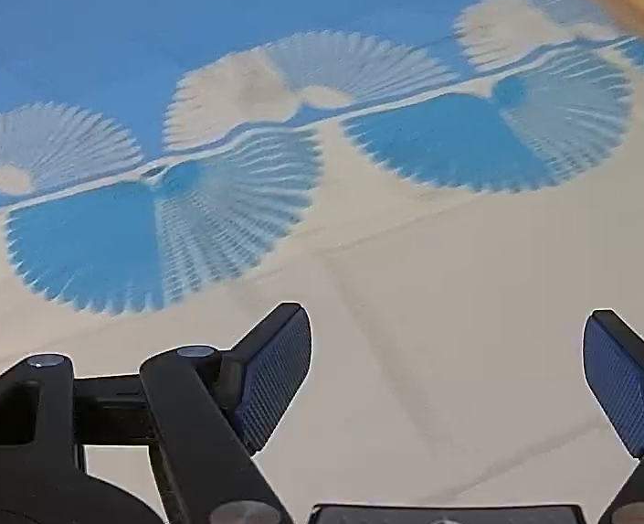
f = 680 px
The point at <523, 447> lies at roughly 344 millimetres from the camera.
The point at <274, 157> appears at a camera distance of 546 millimetres.
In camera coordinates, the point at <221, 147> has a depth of 565 millimetres.
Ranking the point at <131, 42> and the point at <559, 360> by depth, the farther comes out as the point at <131, 42>.
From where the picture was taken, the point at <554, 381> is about 370 millimetres away.
